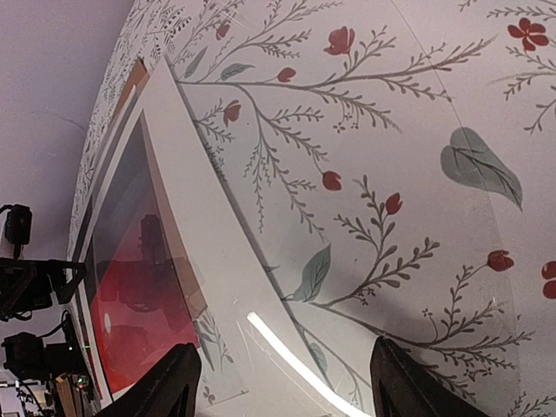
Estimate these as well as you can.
The camera is separated from the spot at x=329, y=205 by 11.6 cm.
Ranking the spot at x=122, y=62 and the spot at x=446, y=325 by depth, the farther comes out as the spot at x=122, y=62.
The distance from the camera to the spot at x=69, y=363 is 41.4 cm.
In this image, the depth of the spot at x=410, y=234 is roughly 9.4 cm.
Measured from the camera, the spot at x=433, y=171 is 9.0 cm away.
